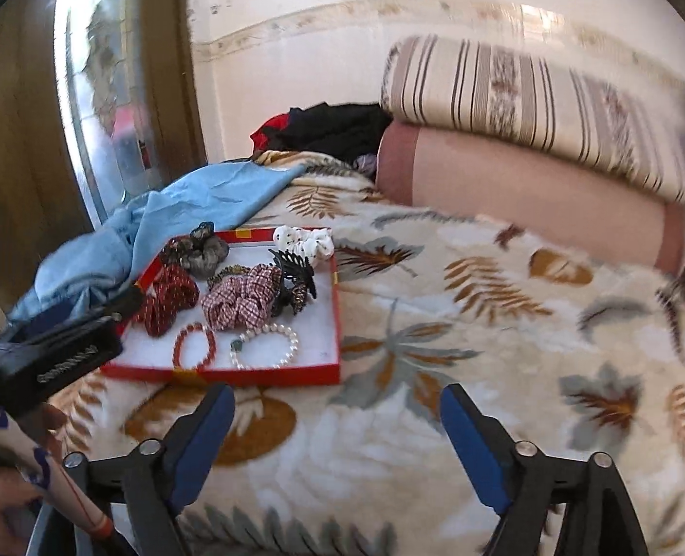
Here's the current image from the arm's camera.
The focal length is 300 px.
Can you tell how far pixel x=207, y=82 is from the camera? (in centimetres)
100.1cm
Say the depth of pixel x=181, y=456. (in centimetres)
6.4cm
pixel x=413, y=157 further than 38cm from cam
Yes
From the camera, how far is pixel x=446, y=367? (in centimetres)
27.2cm
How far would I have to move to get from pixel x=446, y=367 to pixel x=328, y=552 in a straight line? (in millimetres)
200mm
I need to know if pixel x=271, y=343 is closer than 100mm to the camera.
No
